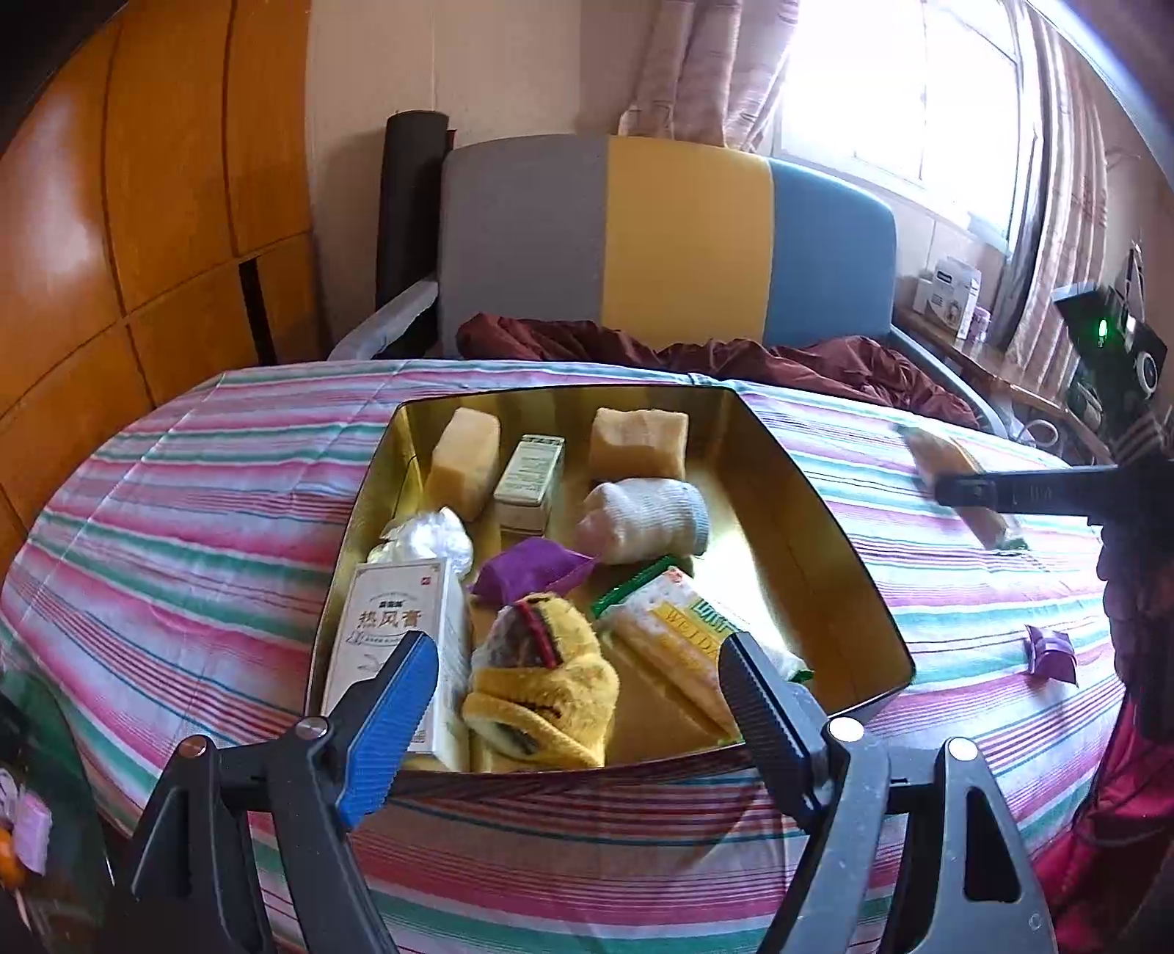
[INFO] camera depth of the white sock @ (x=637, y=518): 24.6 centimeters
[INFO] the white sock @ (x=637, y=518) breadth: 4.9 centimeters
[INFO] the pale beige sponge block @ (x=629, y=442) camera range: 28.5 centimeters
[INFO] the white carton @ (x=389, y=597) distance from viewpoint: 18.5 centimeters
